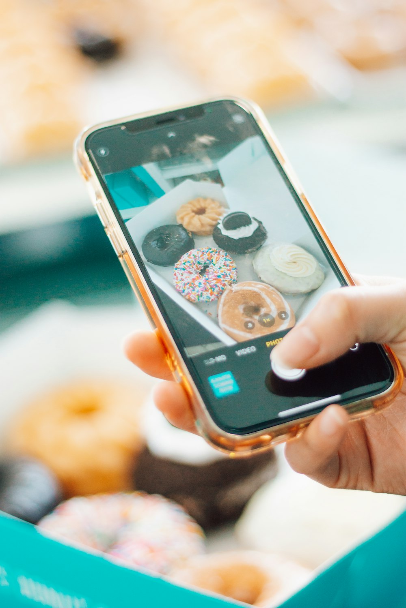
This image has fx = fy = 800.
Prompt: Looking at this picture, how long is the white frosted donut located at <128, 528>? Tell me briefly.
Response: Best guess, 3.7 in.

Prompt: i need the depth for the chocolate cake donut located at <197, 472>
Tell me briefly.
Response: 19.6 in or so.

